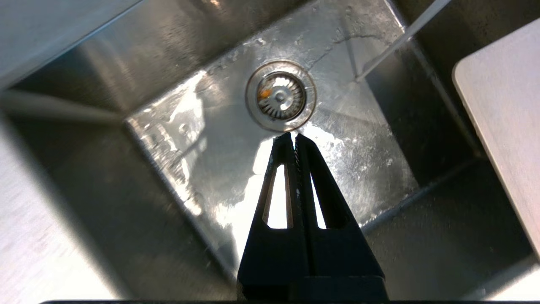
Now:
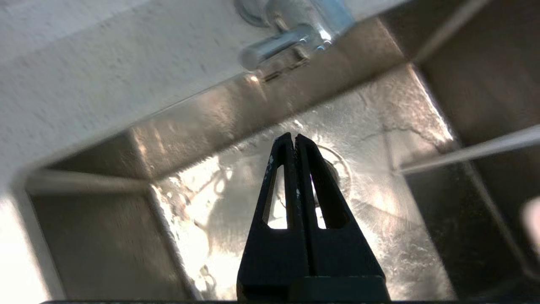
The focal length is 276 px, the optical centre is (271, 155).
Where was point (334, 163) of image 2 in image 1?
[300, 76]
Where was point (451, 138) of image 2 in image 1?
[409, 39]
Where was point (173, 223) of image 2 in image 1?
[156, 152]
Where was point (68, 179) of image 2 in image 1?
[41, 104]
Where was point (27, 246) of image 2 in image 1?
[16, 160]
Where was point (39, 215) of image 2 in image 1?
[20, 135]
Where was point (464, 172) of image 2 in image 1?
[422, 71]
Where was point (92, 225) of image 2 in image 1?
[76, 149]
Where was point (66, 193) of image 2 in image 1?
[43, 119]
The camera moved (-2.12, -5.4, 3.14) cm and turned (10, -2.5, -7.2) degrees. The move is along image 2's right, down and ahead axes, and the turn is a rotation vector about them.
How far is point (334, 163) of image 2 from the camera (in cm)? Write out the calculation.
Match in image 1: (300, 76)
Lens distortion: small
With the camera's turn undone = (300, 76) rotated by (-10, 2.5, 7.2) degrees = (318, 131)
Parallax in y = 131 - 163 = -32 px
Pixels from centre = 131 - 155 = -24 px
Depth = (focal length * move down - pixels from centre * move ahead) / parallax = (276 * (-5.4) - (-24) * 3.14) / (-32) = (-1490.4 - (-75.36)) / (-32) = -1415.04 / (-32) = 44.2 cm
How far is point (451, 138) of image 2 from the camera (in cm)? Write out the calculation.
Match in image 1: (409, 39)
Lens distortion: small
With the camera's turn undone = (409, 39) rotated by (-10, 2.5, 7.2) degrees = (427, 108)
Parallax in y = 108 - 138 = -30 px
Pixels from centre = 108 - 155 = -47 px
Depth = (focal length * move down - pixels from centre * move ahead) / parallax = (276 * (-5.4) - (-47) * 3.14) / (-30) = (-1490.4 - (-147.58)) / (-30) = -1342.82 / (-30) = 44.8 cm
